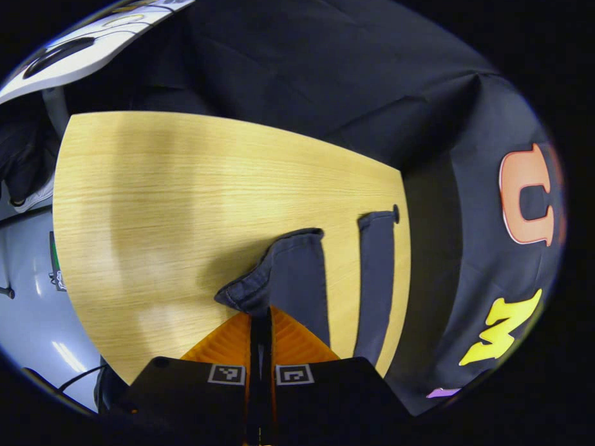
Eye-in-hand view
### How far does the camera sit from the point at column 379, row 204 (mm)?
428 millimeters

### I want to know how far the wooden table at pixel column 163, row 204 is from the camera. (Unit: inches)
5.3 inches

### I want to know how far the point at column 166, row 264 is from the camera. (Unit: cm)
13.4 centimeters

